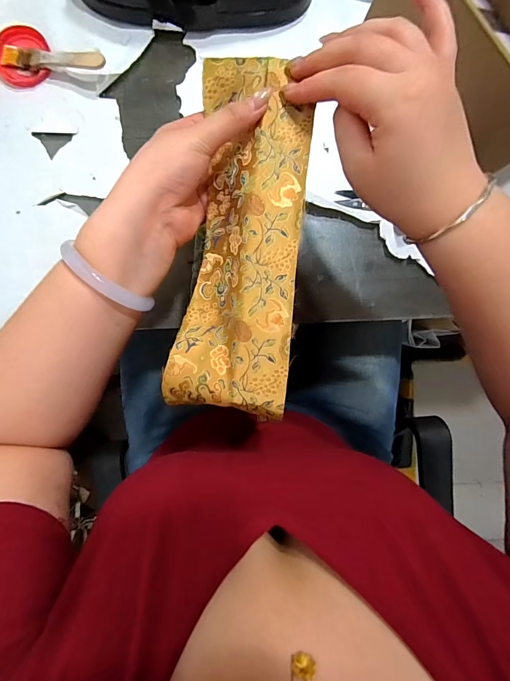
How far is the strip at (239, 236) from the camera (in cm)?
27.9
